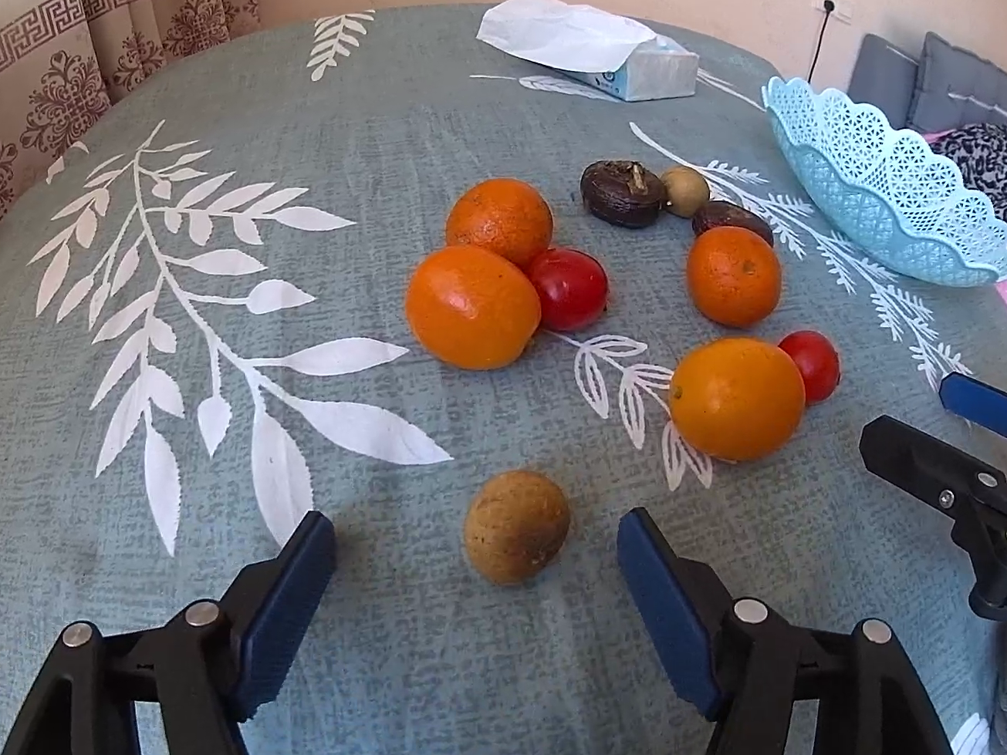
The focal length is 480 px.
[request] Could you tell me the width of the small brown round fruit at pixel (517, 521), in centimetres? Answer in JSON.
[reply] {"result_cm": 2.4}
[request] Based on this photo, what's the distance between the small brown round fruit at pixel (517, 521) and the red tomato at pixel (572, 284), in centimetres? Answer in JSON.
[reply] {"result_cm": 8.1}
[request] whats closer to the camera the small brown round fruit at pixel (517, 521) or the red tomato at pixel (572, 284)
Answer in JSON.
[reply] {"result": "small brown round fruit"}
